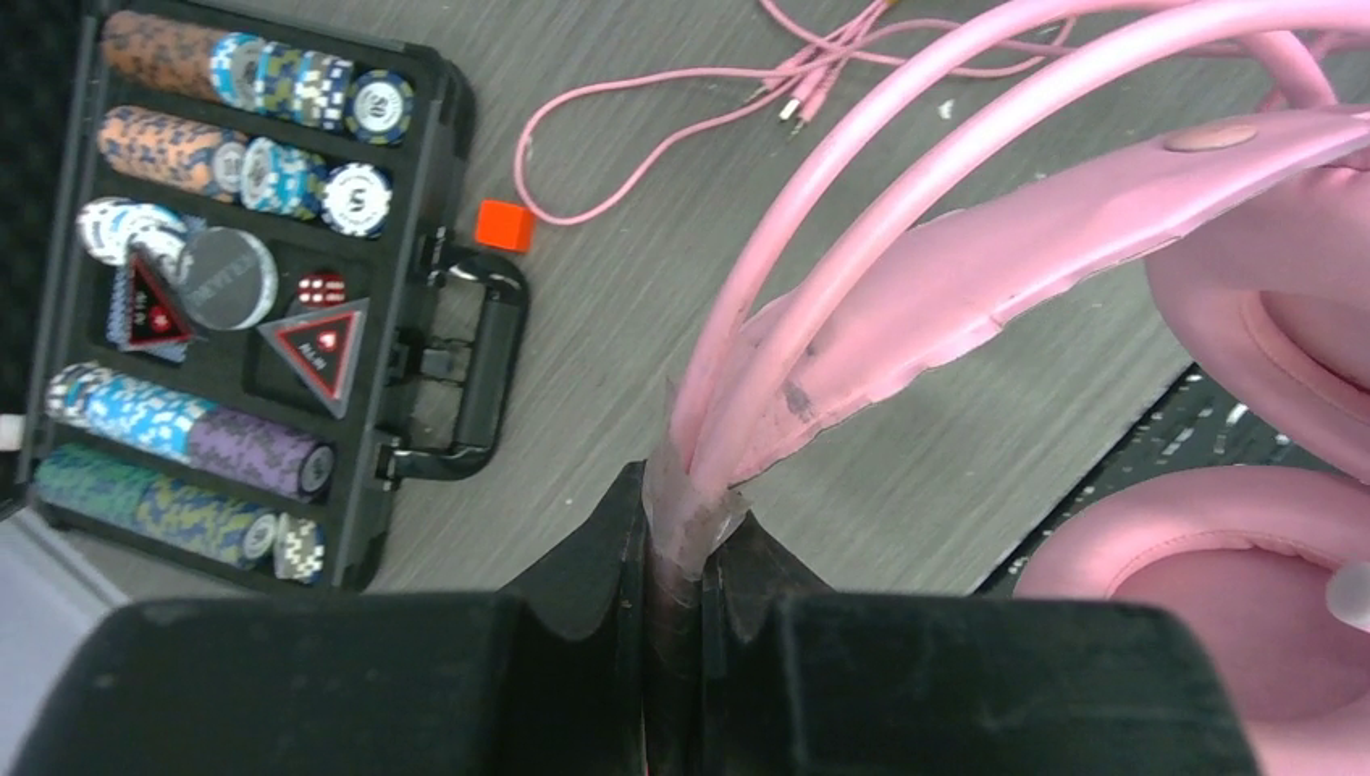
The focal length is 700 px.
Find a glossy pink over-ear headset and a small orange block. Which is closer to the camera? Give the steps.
Glossy pink over-ear headset: at (1235, 198), depth ~ 10.3 cm
Small orange block: at (506, 222), depth ~ 40.1 cm
Comparison: 10.3 < 40.1
Closer to the camera: glossy pink over-ear headset
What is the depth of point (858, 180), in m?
0.390
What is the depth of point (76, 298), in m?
0.413
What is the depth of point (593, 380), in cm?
42.6
